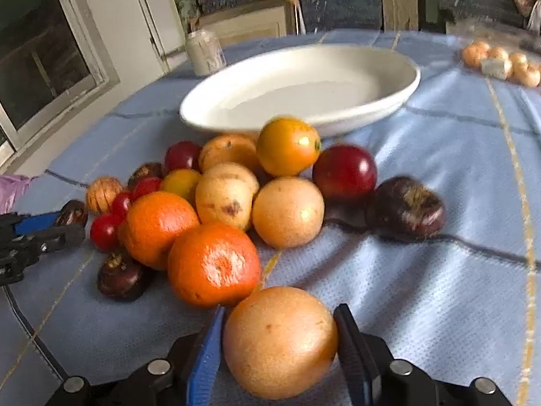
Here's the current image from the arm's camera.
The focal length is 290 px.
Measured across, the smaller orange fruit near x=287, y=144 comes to 37 mm.
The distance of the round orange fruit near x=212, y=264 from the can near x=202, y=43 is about 482 mm.
